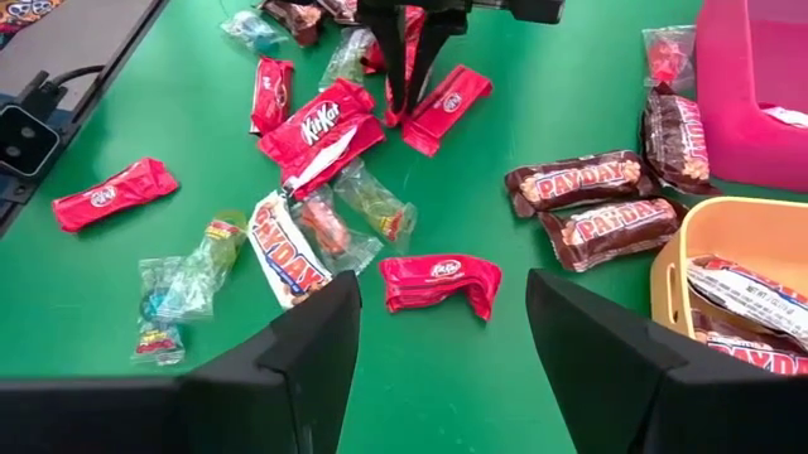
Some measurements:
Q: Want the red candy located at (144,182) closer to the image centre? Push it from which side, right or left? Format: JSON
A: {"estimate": "left"}
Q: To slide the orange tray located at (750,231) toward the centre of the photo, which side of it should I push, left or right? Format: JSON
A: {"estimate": "right"}
